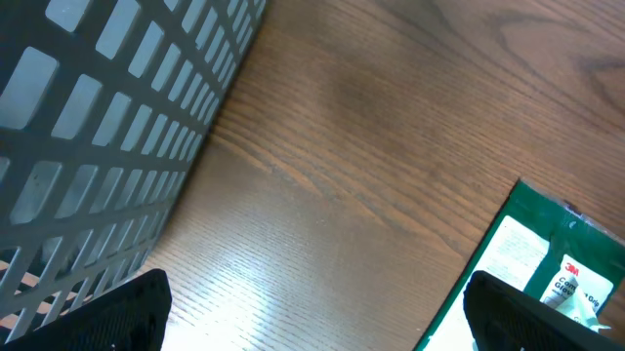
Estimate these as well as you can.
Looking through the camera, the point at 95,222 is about 6.8 inches away.
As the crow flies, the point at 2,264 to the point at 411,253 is 12.2 inches.
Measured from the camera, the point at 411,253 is 13.1 inches away.
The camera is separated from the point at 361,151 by 13.3 inches.
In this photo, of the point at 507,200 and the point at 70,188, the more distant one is the point at 507,200.
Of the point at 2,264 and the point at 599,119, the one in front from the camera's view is the point at 2,264.
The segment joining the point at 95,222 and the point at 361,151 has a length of 9.6 inches.
